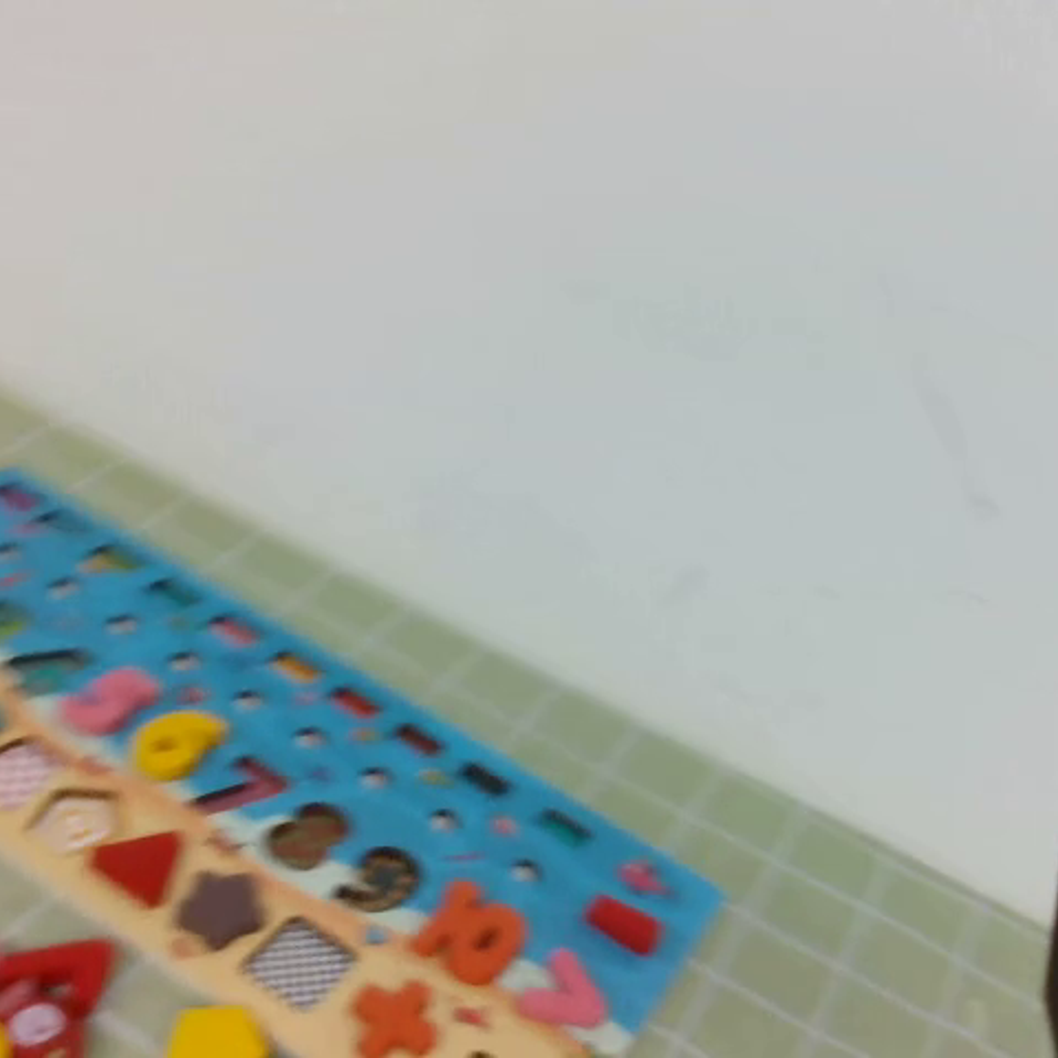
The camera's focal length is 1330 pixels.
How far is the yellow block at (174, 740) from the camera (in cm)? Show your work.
Real size ≈ 4.1 cm
Edge pixels: (142, 773), (203, 712)
Size in pixels = √((203 - 142)² + (773 - 712)²) = 86 px
Depth = focal length × real size / size in pixels = 1330 × 4.1 / 86 = 63.4 cm
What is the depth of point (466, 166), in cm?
62.7
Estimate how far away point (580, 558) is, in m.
0.690
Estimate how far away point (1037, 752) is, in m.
0.629
